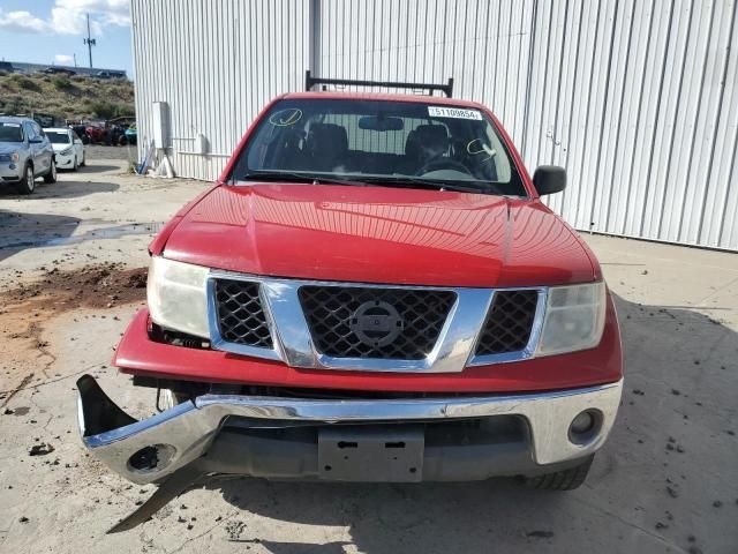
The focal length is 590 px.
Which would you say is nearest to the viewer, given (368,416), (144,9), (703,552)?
(368,416)

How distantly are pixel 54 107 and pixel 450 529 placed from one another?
55.0 metres

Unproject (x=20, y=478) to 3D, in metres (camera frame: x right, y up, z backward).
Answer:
(-1.60, -0.92, -2.68)

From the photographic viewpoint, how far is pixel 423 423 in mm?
1934

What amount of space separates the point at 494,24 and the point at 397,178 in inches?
301

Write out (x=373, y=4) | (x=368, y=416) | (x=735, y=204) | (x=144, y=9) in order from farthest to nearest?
1. (x=144, y=9)
2. (x=373, y=4)
3. (x=735, y=204)
4. (x=368, y=416)

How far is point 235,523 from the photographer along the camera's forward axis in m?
2.42

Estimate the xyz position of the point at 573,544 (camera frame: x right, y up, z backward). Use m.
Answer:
(0.83, -1.08, -2.37)

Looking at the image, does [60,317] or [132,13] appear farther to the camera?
[132,13]

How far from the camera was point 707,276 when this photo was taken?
670 cm

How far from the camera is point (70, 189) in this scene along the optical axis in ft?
45.1

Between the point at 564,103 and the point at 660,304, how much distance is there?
180 inches

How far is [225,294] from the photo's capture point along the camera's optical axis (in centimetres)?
200

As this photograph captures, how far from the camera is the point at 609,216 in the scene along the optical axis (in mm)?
8883

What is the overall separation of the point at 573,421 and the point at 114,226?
8.54 m

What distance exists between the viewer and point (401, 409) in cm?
186

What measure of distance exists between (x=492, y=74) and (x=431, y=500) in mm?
8579

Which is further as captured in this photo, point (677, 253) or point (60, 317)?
point (677, 253)

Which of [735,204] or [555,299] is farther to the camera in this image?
[735,204]

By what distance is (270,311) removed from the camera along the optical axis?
192 cm

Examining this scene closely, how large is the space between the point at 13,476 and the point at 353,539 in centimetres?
162

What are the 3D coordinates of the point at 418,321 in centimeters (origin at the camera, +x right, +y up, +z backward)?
(16, -15, -196)

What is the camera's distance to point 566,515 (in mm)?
2547
